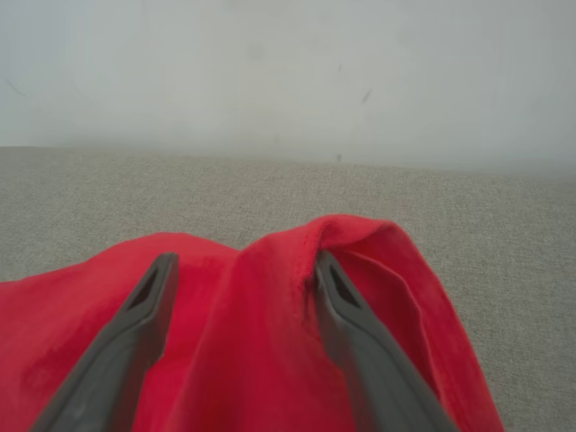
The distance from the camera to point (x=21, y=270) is 0.252 metres.
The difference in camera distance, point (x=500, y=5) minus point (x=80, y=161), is -0.057 metres.
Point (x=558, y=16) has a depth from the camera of 0.321 metres.
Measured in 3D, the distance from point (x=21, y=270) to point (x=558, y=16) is 0.508 metres.
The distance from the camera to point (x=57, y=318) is 0.172 metres.
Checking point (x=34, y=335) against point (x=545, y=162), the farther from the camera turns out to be point (x=545, y=162).
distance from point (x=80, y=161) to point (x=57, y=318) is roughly 0.269 metres
